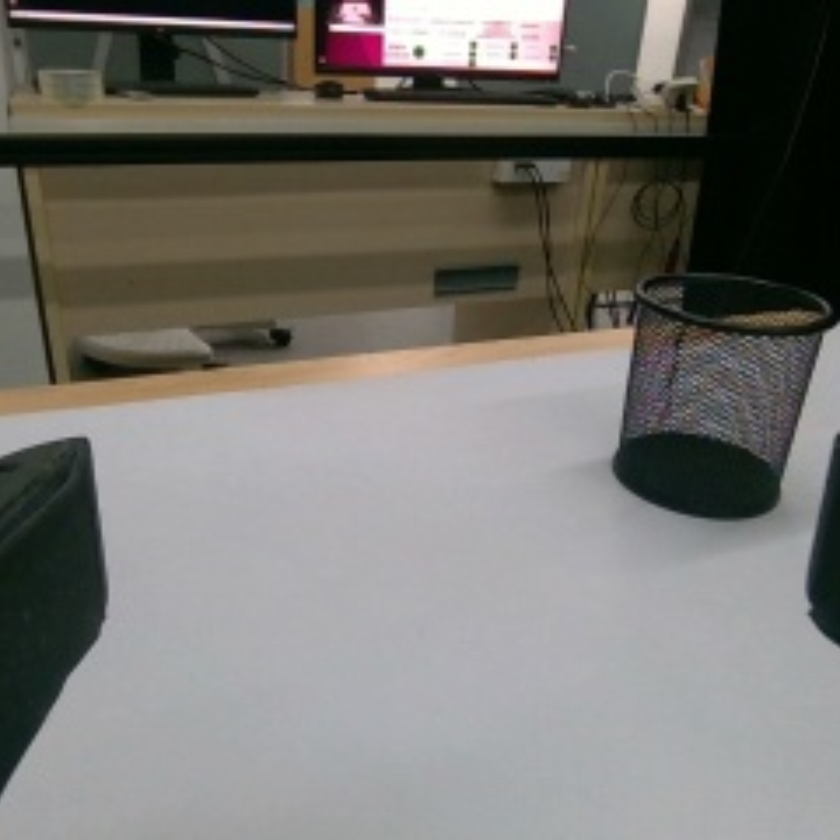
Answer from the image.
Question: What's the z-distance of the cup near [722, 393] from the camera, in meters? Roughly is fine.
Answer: 0.34 m.

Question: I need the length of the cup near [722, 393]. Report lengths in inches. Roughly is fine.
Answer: 5 in.

